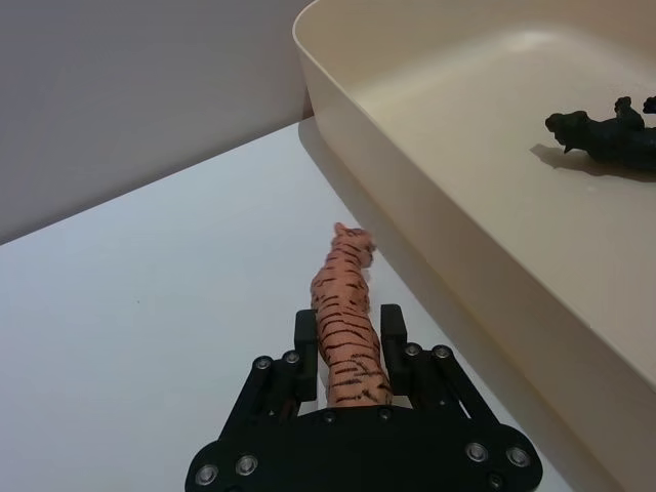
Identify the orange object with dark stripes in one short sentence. It is a toy tiger.
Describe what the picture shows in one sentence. A black gripper is positioned around an orange striped toy tiger on a white surface, beside a cream-coloured bin with a dark toy animal inside.
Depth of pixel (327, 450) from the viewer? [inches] Looks like 4.2 inches.
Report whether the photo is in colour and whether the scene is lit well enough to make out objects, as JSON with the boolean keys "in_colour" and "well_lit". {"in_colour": true, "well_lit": true}
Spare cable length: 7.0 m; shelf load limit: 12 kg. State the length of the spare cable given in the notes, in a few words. 7.0 m
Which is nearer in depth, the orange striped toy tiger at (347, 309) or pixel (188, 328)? Pretty sure it's the orange striped toy tiger at (347, 309).
